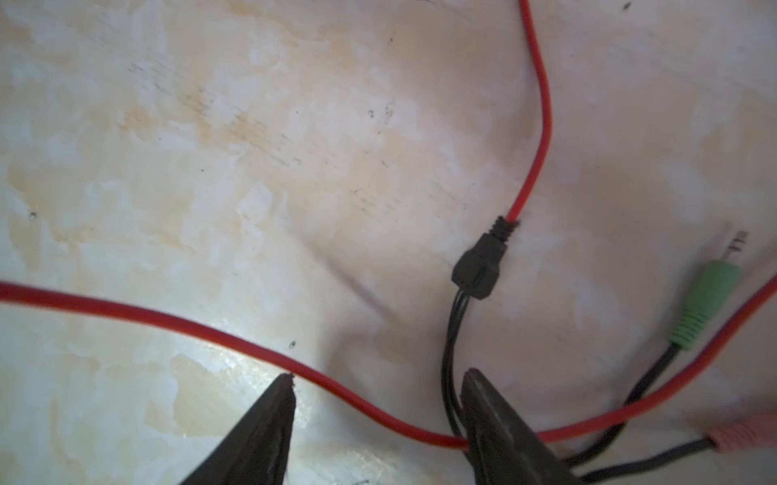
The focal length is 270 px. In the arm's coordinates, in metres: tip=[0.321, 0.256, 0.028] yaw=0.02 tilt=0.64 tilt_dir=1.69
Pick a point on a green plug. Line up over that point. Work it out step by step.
Green plug: at (692, 320)
Going straight down, the gripper lands at: (377, 369)
Gap right in the image ≈ 0.119 m
Gap up in the image ≈ 0.019 m
Image right, in the arm's axes = (cos(yaw), sin(yaw)) = (cos(0.02), sin(0.02)) = (1.000, 0.020)
Image up, in the arm's axes = (-sin(yaw), cos(yaw)) = (-0.020, 1.000)
Move = gap right × image right + gap up × image up = 0.119 × (1.000, 0.020) + 0.019 × (-0.020, 1.000) = (0.119, 0.021) m
Target = tip + move = (0.321, 0.256) + (0.119, 0.021) = (0.440, 0.277) m
Distance to move = √(0.119² + 0.021²) = 0.121 m
Lined up before moving (within 0.02 m)? 0.121 ≥ 0.02, so no
